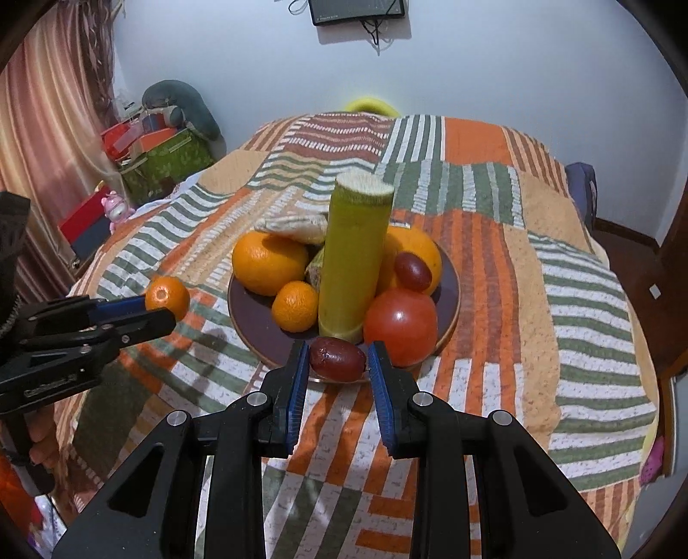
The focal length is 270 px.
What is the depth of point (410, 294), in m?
0.15
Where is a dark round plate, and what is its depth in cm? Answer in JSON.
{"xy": [249, 309], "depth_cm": 20.7}
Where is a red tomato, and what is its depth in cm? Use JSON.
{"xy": [402, 317], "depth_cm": 14.8}
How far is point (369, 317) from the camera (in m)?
0.16
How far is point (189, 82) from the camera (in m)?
1.06
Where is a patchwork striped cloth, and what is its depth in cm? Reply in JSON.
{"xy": [548, 344], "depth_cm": 15.5}
